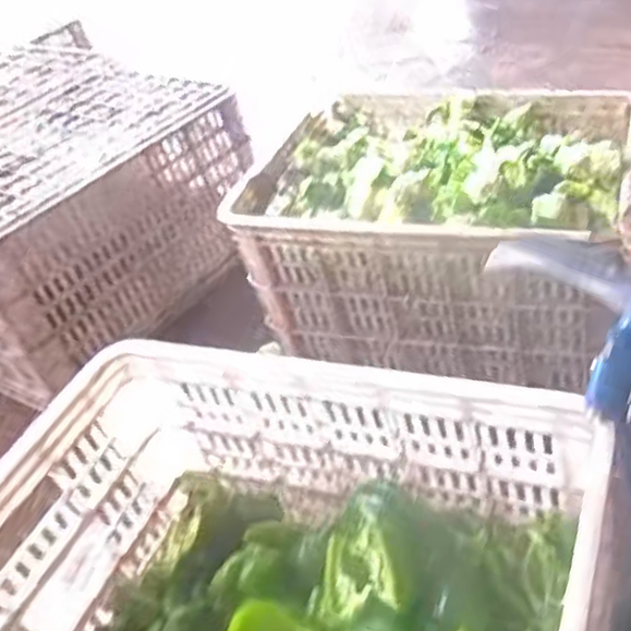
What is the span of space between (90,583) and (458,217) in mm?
519

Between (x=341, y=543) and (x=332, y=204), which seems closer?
(x=341, y=543)

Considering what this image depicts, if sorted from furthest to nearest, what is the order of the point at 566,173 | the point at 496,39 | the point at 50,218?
the point at 496,39
the point at 50,218
the point at 566,173

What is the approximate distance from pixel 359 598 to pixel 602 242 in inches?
16.37

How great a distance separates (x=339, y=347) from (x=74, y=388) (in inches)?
14.15

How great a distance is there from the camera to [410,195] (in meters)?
0.879

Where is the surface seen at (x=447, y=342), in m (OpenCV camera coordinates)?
(0.168, 0.033, 0.941)

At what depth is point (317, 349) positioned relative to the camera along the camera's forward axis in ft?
3.431

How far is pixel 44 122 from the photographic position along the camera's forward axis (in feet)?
4.182

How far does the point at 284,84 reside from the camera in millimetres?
2144

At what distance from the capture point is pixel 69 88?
1368mm

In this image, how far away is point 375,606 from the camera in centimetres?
66.6

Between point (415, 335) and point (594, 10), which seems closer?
point (415, 335)

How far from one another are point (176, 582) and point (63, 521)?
12.0 cm

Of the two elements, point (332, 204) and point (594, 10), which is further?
point (594, 10)

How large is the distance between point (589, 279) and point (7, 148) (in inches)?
35.06

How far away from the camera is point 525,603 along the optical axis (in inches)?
26.97

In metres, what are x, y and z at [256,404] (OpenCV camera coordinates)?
(-0.050, 0.084, 0.778)

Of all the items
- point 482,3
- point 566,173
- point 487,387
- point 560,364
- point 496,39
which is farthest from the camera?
point 482,3

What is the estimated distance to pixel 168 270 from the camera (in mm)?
1261

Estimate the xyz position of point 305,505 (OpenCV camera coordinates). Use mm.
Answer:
(-2, 202, 868)

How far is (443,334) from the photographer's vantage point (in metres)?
0.933

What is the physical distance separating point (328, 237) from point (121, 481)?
33.3 centimetres
